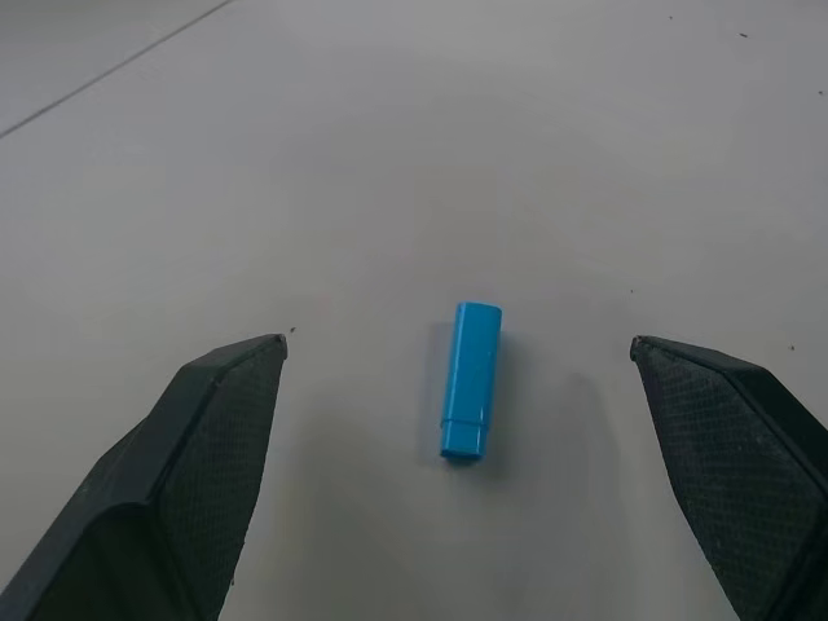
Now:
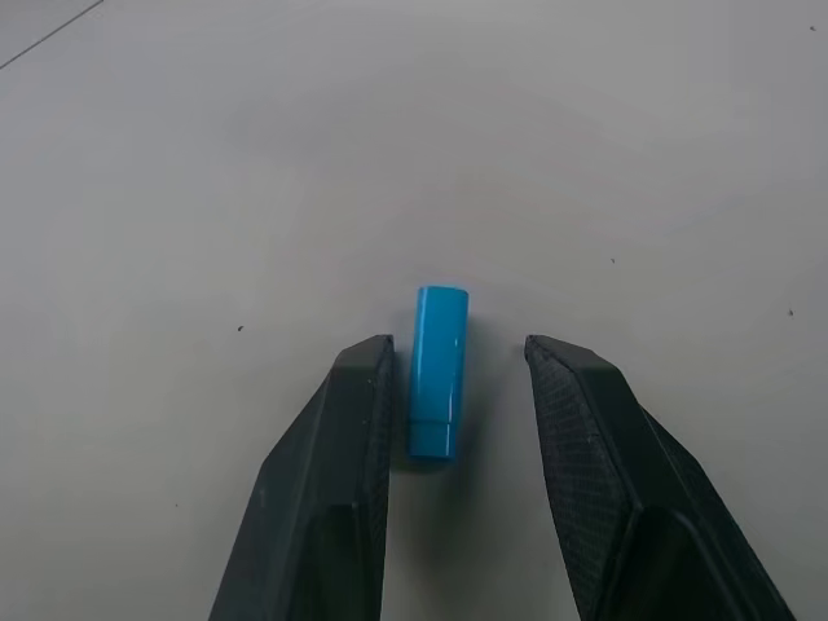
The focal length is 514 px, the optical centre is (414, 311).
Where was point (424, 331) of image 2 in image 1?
[468, 343]
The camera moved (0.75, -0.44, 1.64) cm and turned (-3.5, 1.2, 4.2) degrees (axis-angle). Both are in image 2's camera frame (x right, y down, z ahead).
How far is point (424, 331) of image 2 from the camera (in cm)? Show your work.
Match in image 1: (468, 343)
Lens distortion: small
With the camera's turn undone = (468, 343) rotated by (3.5, -1.2, -4.2) degrees = (458, 308)
Parallax in x = 458 - 424 = 34 px
Pixels from centre = 458 - 414 = 44 px
Depth = (focal length · move right - pixels from centre · move ahead) / parallax = (514 · 0.75 - 44 · 1.64) / 34 = (385.5 - 72.16) / 34 = 313.34 / 34 = 9.2 cm
